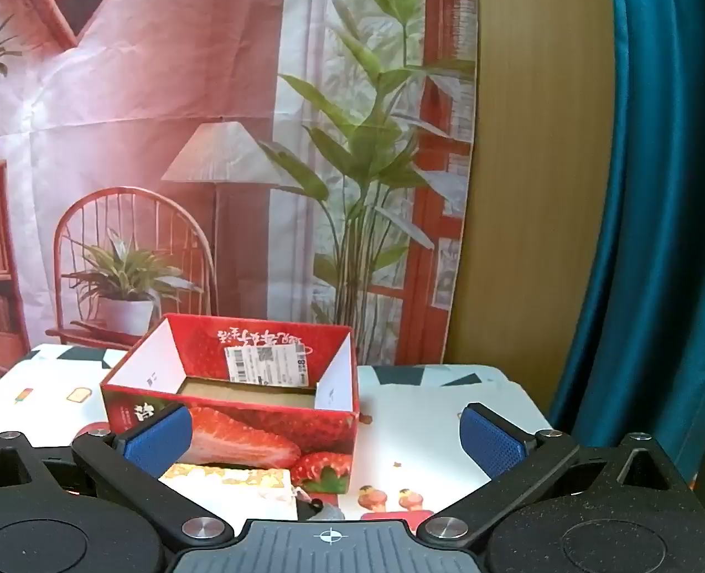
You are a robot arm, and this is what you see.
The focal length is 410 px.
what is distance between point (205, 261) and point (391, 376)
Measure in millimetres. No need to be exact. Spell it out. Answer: four hundred fifty-seven millimetres
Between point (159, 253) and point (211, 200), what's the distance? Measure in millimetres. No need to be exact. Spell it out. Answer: one hundred seventy millimetres
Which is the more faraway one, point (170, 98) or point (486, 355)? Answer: point (486, 355)
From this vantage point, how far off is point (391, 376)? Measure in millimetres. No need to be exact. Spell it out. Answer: seven hundred eighty-eight millimetres
